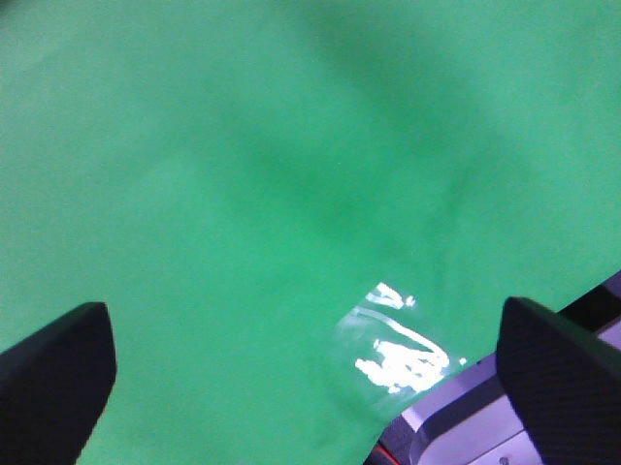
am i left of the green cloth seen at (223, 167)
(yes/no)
no
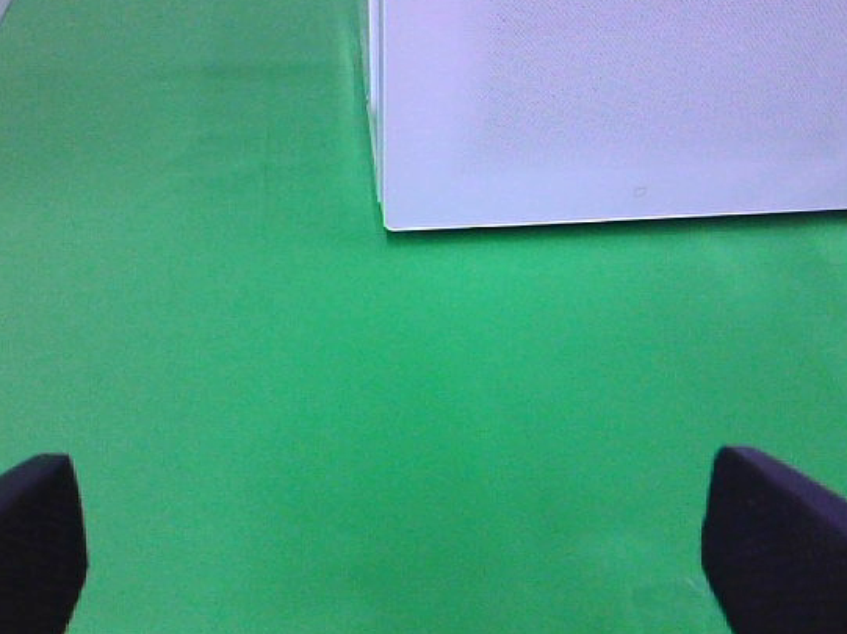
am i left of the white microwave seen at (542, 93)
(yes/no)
yes
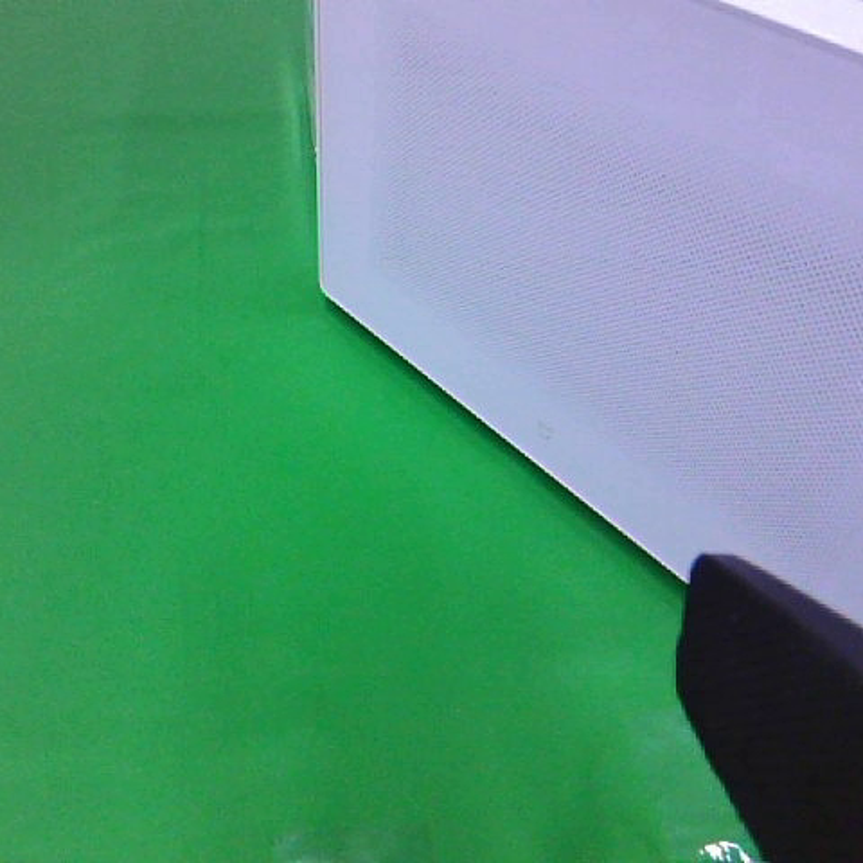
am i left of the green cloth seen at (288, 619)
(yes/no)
no
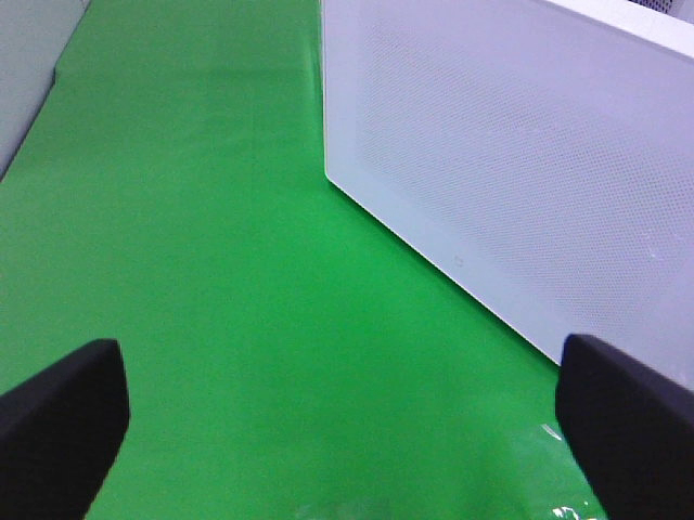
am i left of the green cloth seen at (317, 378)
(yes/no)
no
